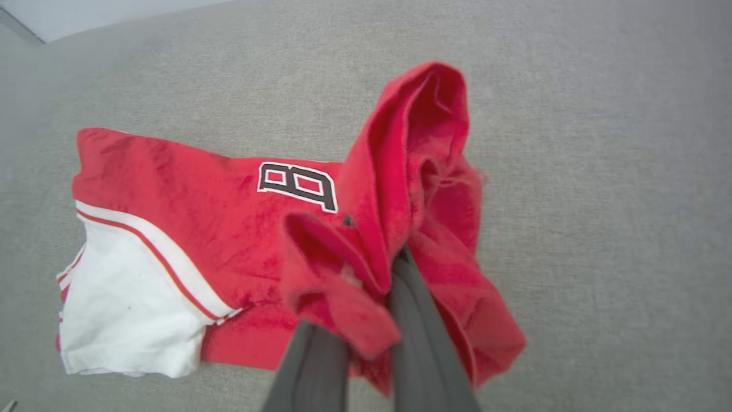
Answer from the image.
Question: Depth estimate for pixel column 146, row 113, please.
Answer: Somewhere near 0.283 m.

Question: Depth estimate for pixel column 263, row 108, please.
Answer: Somewhere near 0.256 m.

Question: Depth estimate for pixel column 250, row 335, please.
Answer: Somewhere near 0.178 m.

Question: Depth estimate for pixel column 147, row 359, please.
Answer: Somewhere near 0.176 m.

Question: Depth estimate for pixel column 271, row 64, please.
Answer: Somewhere near 0.285 m.

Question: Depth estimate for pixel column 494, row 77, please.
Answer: Somewhere near 0.233 m.

